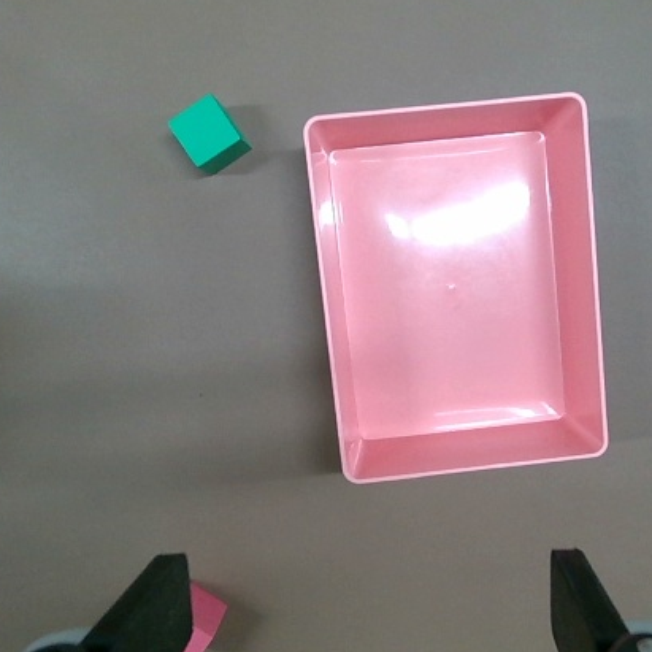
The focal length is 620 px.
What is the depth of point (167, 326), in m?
0.624
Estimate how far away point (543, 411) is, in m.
0.649
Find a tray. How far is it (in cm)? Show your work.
Pixel: (582, 272)
Opposite edges: (443, 107), (479, 468)
Span in the image = √((479 - 443)² + (468 - 107)²) = 363 px
Actual span ≈ 32.7 cm
Distance from the camera = focal length · actual span / span in the image = 620 · 32.7 / 363 = 55.9 cm
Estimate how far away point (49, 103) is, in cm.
59.3
